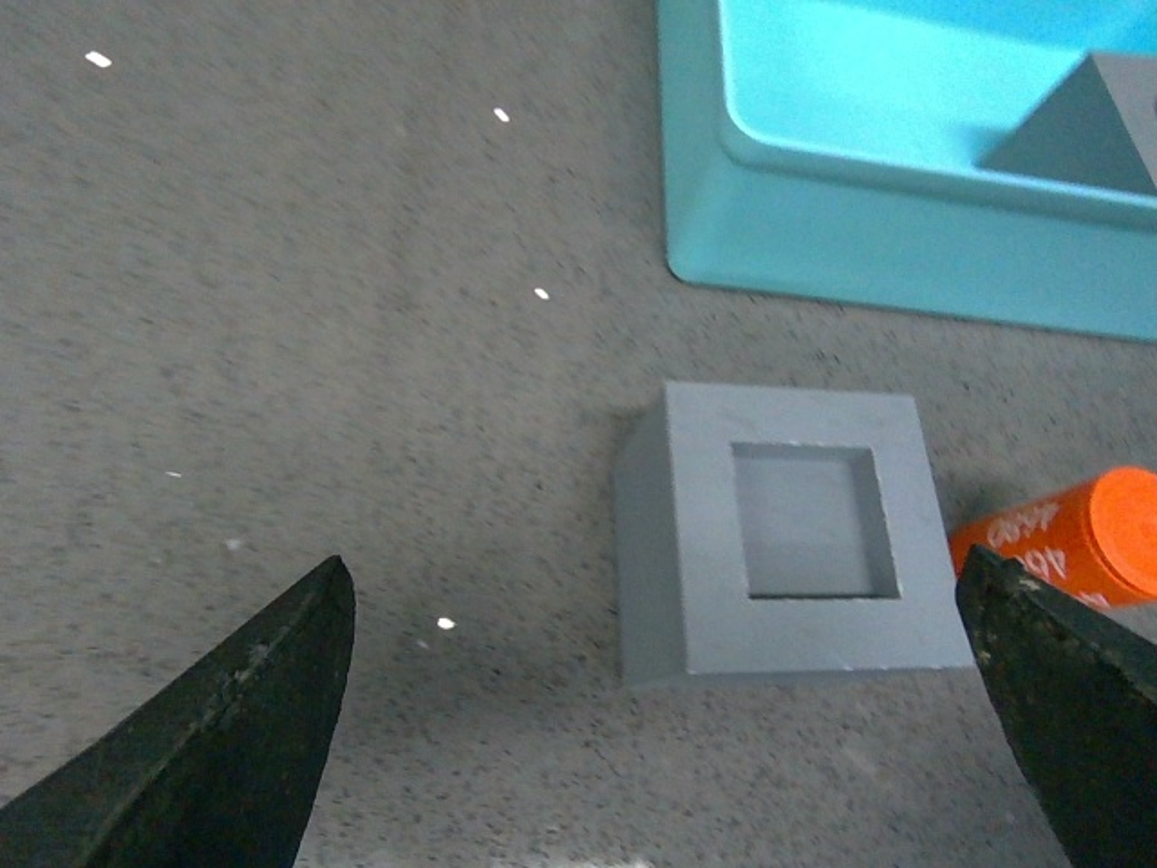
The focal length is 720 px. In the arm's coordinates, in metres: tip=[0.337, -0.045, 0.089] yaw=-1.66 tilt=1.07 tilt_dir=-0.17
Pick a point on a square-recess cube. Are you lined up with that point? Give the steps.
Square-recess cube: pixel (781, 528)
Spot straight below the gripper: (514, 753)
Offset right in the image ≈ 0.078 m
Offset up in the image ≈ 0.063 m
Image right, in the arm's axes = (cos(yaw), sin(yaw)) = (cos(-1.66), sin(-1.66)) = (-0.089, -0.996)
Image up, in the arm's axes = (-sin(yaw), cos(yaw)) = (0.996, -0.089)
Move = offset right × image right + offset up × image up = 0.078 × (-0.089, -0.996) + 0.063 × (0.996, -0.089) = (0.056, -0.083) m
Goal = tip + move = (0.337, -0.045) + (0.056, -0.083) = (0.393, -0.128) m
Distance to move = √(0.056² + (-0.083)²) = 0.100 m
Lined up (within 0.02 m)? 0.100 ≥ 0.02, so no
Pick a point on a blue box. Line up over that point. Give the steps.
Blue box: pixel (870, 221)
Spot straight below the gripper: (514, 753)
Offset right in the image ≈ 0.123 m
Offset up in the image ≈ 0.191 m
Image right, in the arm's axes = (cos(yaw), sin(yaw)) = (cos(-1.66), sin(-1.66)) = (-0.089, -0.996)
Image up, in the arm's axes = (-sin(yaw), cos(yaw)) = (0.996, -0.089)
Move = offset right × image right + offset up × image up = 0.123 × (-0.089, -0.996) + 0.191 × (0.996, -0.089) = (0.179, -0.140) m
Goal = tip + move = (0.337, -0.045) + (0.179, -0.140) = (0.516, -0.185) m
Distance to move = √(0.179² + (-0.140)²) = 0.227 m
Already lined up (within 0.02 m)? 0.227 ≥ 0.02, so no
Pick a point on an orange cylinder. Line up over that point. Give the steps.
Orange cylinder: pixel (1087, 537)
Spot straight below the gripper: (514, 753)
Offset right in the image ≈ 0.187 m
Offset up in the image ≈ 0.066 m
Image right, in the arm's axes = (cos(yaw), sin(yaw)) = (cos(-1.66), sin(-1.66)) = (-0.089, -0.996)
Image up, in the arm's axes = (-sin(yaw), cos(yaw)) = (0.996, -0.089)
Move = offset right × image right + offset up × image up = 0.187 × (-0.089, -0.996) + 0.066 × (0.996, -0.089) = (0.049, -0.192) m
Goal = tip + move = (0.337, -0.045) + (0.049, -0.192) = (0.386, -0.237) m
Distance to move = √(0.049² + (-0.192)²) = 0.198 m
Already lined up (within 0.02 m)? 0.198 ≥ 0.02, so no
